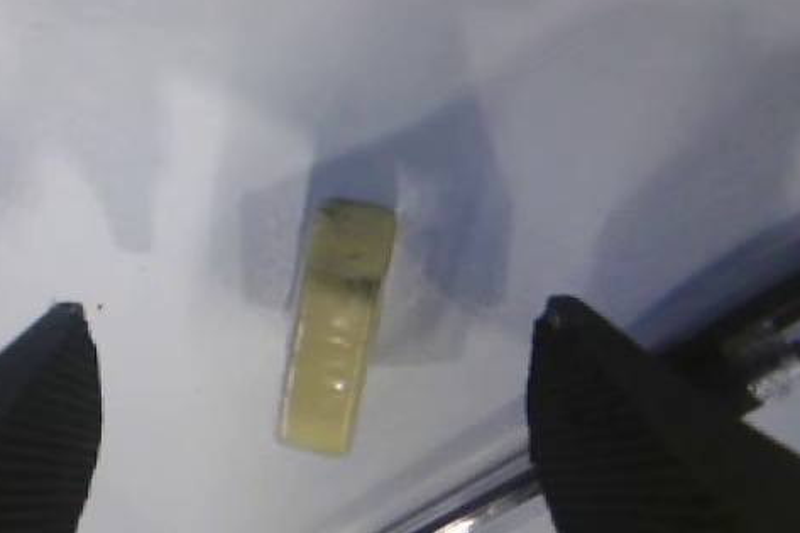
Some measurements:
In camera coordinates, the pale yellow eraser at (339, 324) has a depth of 0.116 metres.
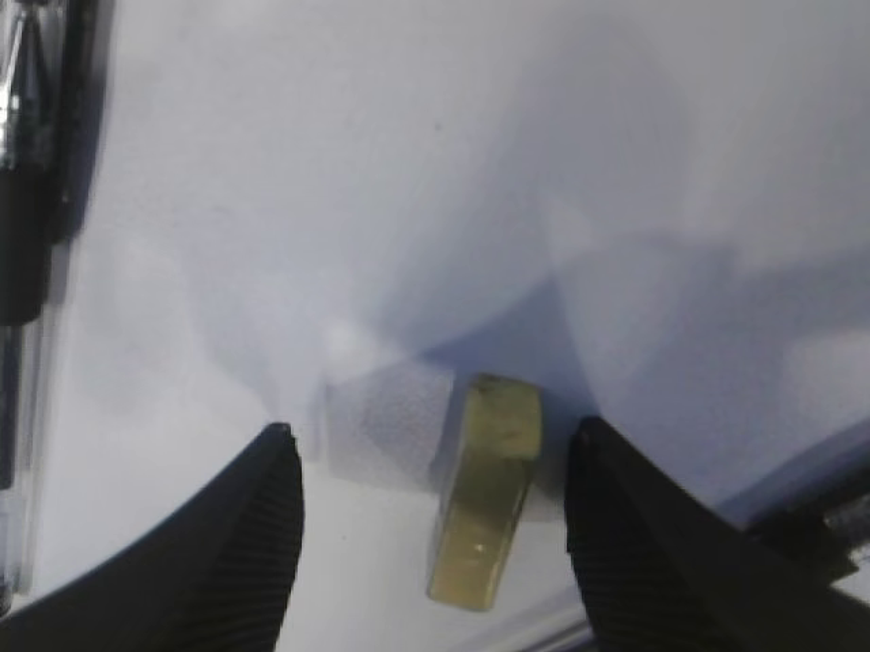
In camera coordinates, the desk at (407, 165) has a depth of 0.106 metres.
